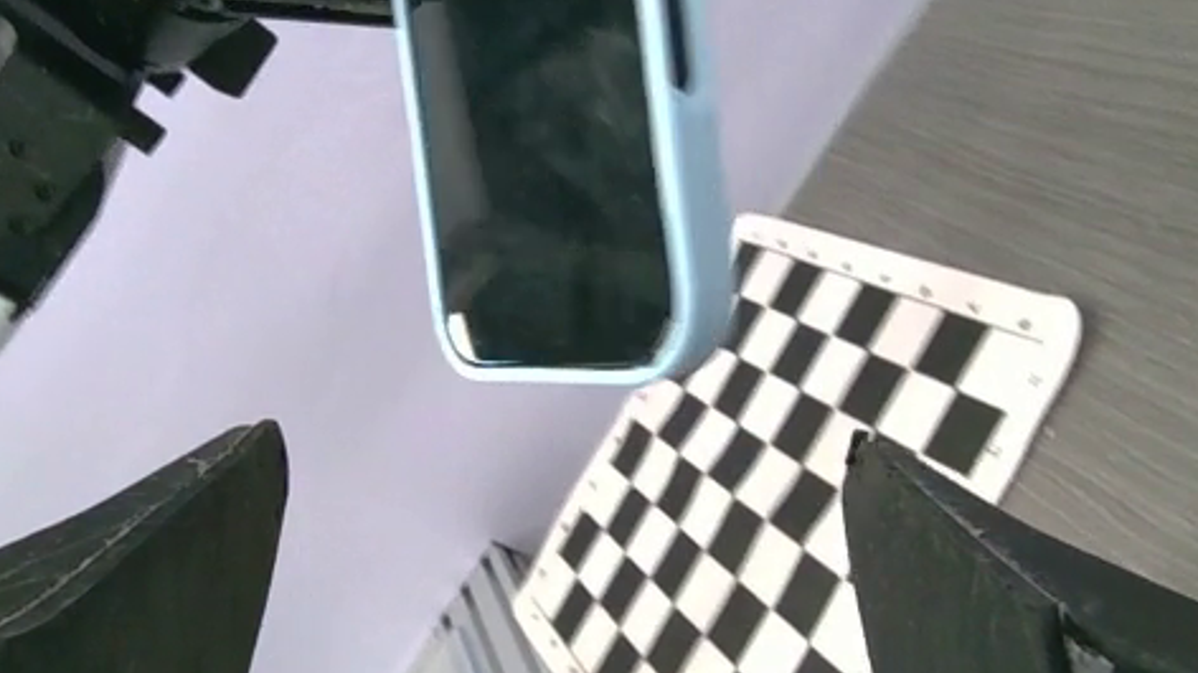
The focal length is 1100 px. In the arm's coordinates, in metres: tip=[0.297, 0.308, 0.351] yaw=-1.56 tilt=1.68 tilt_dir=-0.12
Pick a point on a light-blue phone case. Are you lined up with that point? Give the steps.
Light-blue phone case: pixel (696, 196)
Going straight down, the gripper lands: below the picture
Error right in the picture: about 0.026 m
Error up in the picture: about 0.038 m
Picture right, in the arm's axes = (cos(yaw), sin(yaw)) = (cos(-1.56), sin(-1.56)) = (0.011, -1.000)
Picture up, in the arm's axes = (-sin(yaw), cos(yaw)) = (1.000, 0.011)
Move = error right * picture right + error up * picture up = 0.026 * (0.011, -1.000) + 0.038 * (1.000, 0.011) = (0.038, -0.026) m
Target = tip + move = (0.297, 0.308) + (0.038, -0.026) = (0.335, 0.282) m
Length of the move = sqrt(0.038^2 + (-0.026)^2) = 0.046 m
Lined up (within 0.02 m)? 0.046 >= 0.02, so no
